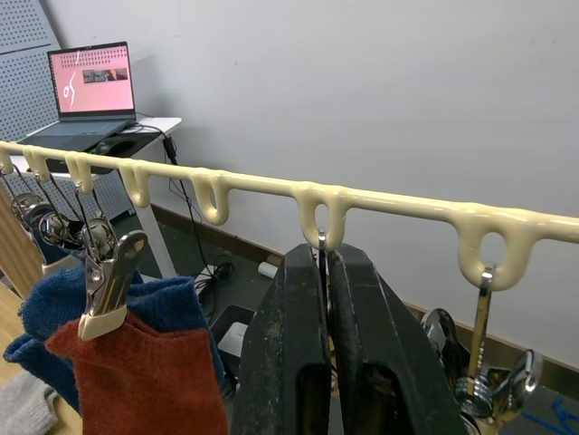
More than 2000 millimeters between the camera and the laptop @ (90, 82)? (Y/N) N
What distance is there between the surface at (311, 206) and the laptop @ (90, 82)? 1227 millimeters
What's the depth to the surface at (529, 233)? 76 millimeters
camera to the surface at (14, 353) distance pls 194 millimeters
